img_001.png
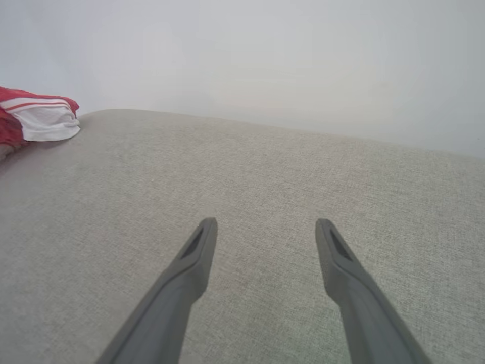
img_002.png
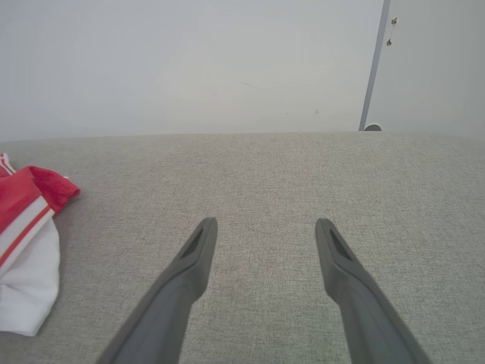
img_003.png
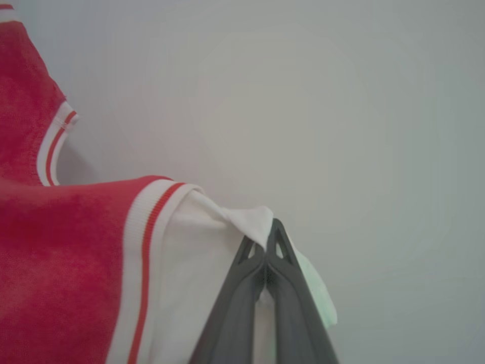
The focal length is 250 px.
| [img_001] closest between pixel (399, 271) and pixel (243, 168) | Pixel (399, 271) |
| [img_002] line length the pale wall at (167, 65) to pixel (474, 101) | 698 mm |
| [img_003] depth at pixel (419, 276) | 183 mm |
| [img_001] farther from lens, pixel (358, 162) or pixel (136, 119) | Pixel (136, 119) |
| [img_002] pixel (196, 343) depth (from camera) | 152 mm |
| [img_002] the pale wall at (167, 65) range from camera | 516 mm |
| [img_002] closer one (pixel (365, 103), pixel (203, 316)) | Pixel (203, 316) |
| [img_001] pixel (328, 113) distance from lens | 495 mm |
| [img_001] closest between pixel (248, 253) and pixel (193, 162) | Pixel (248, 253) |
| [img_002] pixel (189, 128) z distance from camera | 593 mm |
